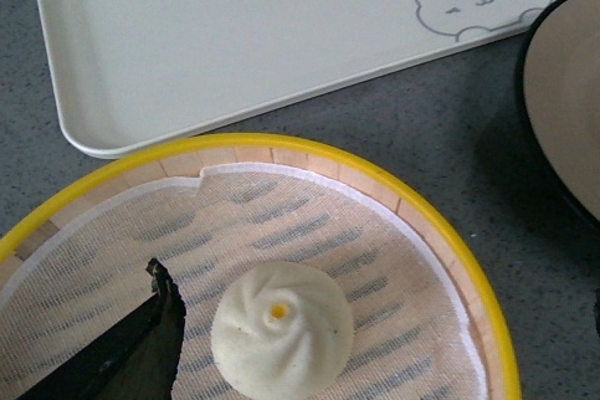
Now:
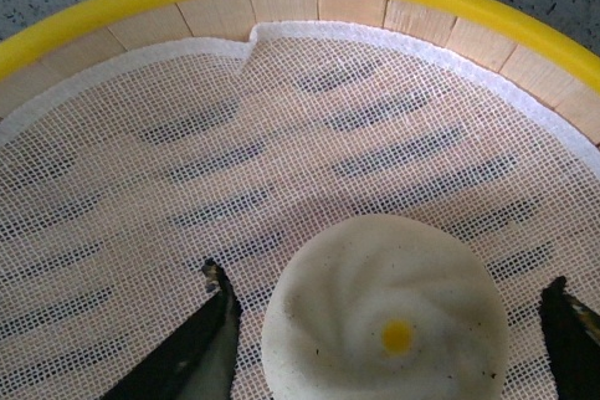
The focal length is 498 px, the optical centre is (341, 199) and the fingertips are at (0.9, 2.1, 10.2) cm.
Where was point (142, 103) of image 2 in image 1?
[137, 217]
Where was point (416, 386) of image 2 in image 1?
[291, 337]
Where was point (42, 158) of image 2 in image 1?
[78, 253]
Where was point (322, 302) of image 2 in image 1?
[241, 302]
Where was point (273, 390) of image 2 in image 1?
[219, 365]
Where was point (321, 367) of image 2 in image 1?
[241, 336]
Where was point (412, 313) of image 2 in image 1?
[286, 299]
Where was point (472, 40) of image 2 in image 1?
[319, 164]
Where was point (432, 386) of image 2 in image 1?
[300, 336]
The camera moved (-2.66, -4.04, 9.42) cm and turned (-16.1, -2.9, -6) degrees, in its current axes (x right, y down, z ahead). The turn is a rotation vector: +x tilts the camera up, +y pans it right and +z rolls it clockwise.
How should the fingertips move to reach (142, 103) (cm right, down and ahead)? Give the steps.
Match in image 1: (137, 217)
Lens distortion: small
With the camera's turn undone = (137, 217) rotated by (16.1, 2.9, 6) degrees = (166, 55)
Disparity in y = 55 - 103 = -48 px
Pixels from centre = 55 - 199 = -144 px
Depth = (focal length · move down - pixels from centre · move ahead) / disparity = (498 · (-4.04) - (-144) · 9.42) / (-48) = (-2011.92 - (-1356.48)) / (-48) = -655.44 / (-48) = 13.7 cm
Right of the camera = (x - centre x) · depth / focal length = (142 - 341) · 13.7 / 498 = -5.5 cm
Down from the camera = (y - centre y) · depth / focal length = (103 - 199) · 13.7 / 498 = -2.6 cm
Offset = (right, down, depth) - fingertips = (-5.5, -2.6, 13.7) - (0.9, 2.1, 10.2) = (-6.4, -4.7, 3.5) cm
Is that point where the fingertips would close? no
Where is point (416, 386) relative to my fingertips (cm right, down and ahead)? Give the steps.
Match in image 1: (291, 337)
Lens distortion: small
With the camera's turn undone = (291, 337) rotated by (16.1, 2.9, 6) degrees = (311, 189)
Disparity in y = 189 - 386 = -197 px
Pixels from centre = 189 - 199 = -10 px
Depth = (focal length · move down - pixels from centre · move ahead) / disparity = (498 · (-4.04) - (-10) · 9.42) / (-197) = (-2011.92 - (-94.2)) / (-197) = -1917.72 / (-197) = 9.7 cm
Right of the camera = (x - centre x) · depth / focal length = (416 - 341) · 9.7 / 498 = 1.5 cm
Down from the camera = (y - centre y) · depth / focal length = (386 - 199) · 9.7 / 498 = 3.6 cm
Offset = (right, down, depth) - fingertips = (1.5, 3.6, 9.7) - (0.9, 2.1, 10.2) = (0.6, 1.5, -0.5) cm
Is that point where the fingertips would close? maybe
